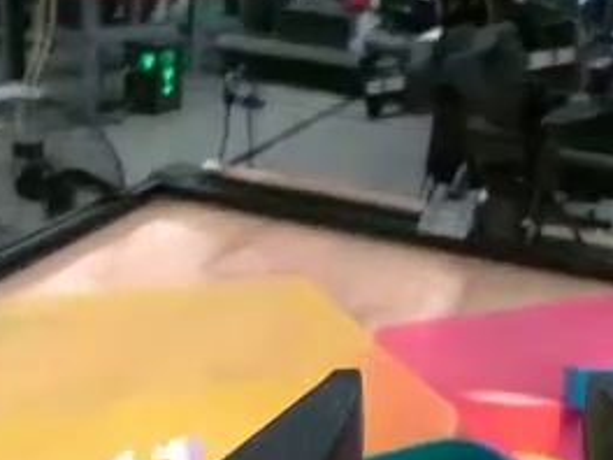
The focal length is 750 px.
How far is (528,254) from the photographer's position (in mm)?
740

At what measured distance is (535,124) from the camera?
0.70 meters

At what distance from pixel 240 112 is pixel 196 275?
666 mm

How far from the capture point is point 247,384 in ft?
1.58

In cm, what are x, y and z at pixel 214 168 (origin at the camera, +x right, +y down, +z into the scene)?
(-10.4, -7.1, 90.4)

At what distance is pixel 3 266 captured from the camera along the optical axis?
1.953ft

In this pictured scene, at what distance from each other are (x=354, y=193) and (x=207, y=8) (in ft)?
13.60

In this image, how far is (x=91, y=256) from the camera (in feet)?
2.16

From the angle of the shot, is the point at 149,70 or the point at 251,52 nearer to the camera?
the point at 251,52

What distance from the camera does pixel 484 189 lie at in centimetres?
74.9

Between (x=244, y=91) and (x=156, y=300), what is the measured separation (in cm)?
81.5

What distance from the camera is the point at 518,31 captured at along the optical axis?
1.880ft

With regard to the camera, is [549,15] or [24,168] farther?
[24,168]

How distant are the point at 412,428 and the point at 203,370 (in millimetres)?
156

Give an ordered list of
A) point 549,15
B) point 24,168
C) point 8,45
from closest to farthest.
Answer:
point 549,15, point 24,168, point 8,45

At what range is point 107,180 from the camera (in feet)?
2.55

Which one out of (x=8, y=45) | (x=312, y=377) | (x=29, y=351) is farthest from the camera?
(x=8, y=45)

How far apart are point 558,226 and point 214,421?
45.6 centimetres

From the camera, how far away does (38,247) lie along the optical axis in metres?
0.64

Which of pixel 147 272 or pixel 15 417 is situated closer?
pixel 15 417

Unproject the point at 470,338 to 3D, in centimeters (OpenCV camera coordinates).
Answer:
(10.1, 6.6, 45.2)

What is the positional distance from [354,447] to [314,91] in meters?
1.09

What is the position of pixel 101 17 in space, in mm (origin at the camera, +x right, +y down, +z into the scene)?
(-1050, -1100, 4111)
